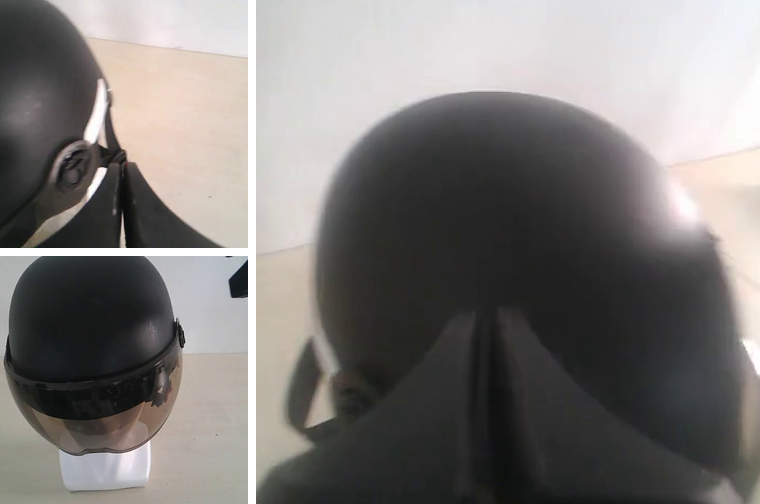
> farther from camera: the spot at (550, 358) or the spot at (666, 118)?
spot at (666, 118)
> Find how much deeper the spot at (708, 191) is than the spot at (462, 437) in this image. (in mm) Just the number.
1098
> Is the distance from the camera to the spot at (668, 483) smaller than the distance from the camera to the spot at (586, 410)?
yes
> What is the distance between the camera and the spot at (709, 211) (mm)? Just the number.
1091
